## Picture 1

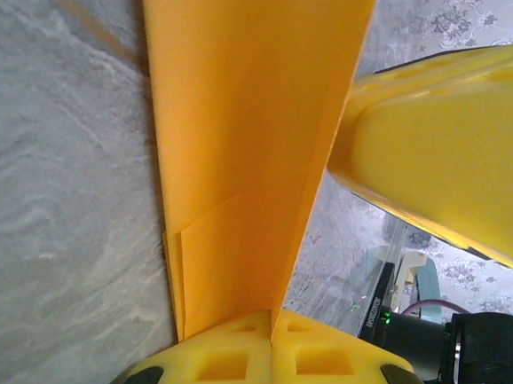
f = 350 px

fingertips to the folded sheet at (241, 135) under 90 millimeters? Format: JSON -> {"answer": true}
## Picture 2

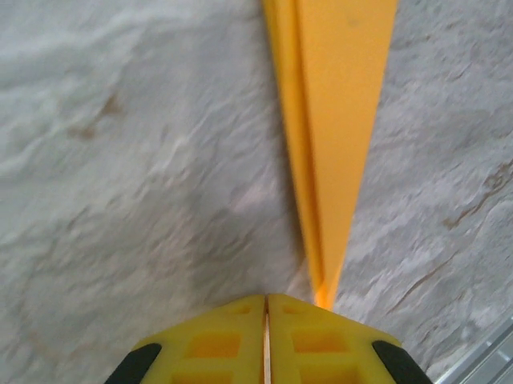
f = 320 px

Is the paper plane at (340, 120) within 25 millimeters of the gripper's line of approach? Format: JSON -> {"answer": false}
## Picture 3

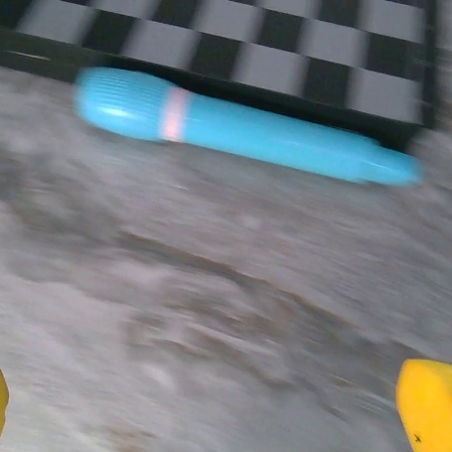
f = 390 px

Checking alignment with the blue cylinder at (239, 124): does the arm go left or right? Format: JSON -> {"answer": "right"}
